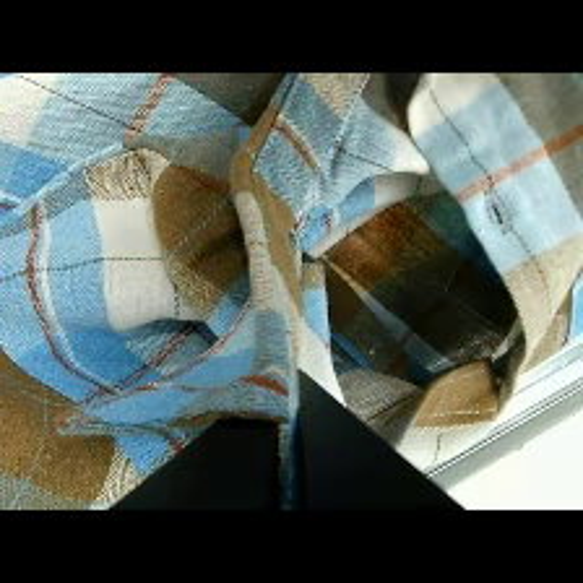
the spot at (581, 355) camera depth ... 0.31 metres.
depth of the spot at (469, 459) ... 0.31 metres.
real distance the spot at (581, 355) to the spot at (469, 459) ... 0.08 metres.
